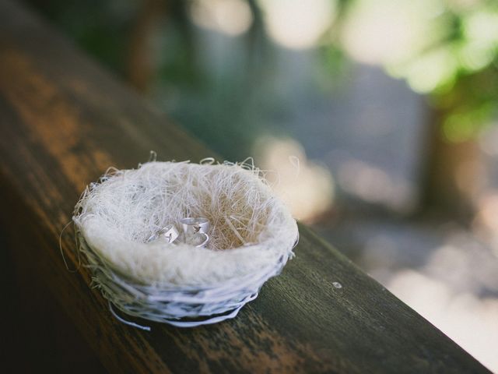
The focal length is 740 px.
### Quick one: depth of the wedding ring seen at (165, 234)?
Roughly 15.8 inches from the viewpoint.

